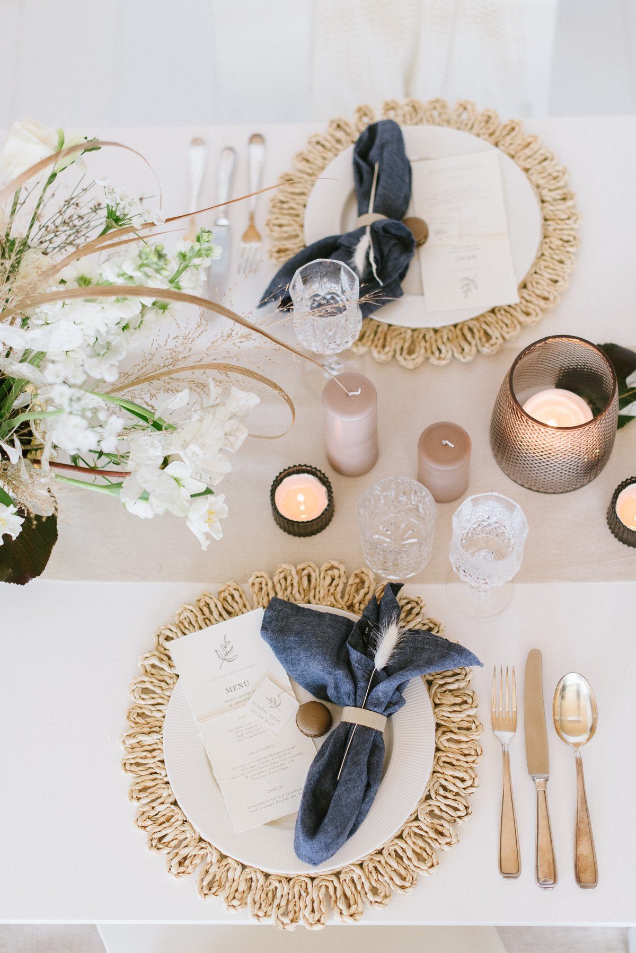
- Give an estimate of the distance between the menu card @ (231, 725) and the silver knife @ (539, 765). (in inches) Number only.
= 12.1
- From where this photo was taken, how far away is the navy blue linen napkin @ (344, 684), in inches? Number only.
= 40.2
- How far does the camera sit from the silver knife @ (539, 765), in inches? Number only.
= 40.5
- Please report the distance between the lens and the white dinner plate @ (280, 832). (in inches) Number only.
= 39.6
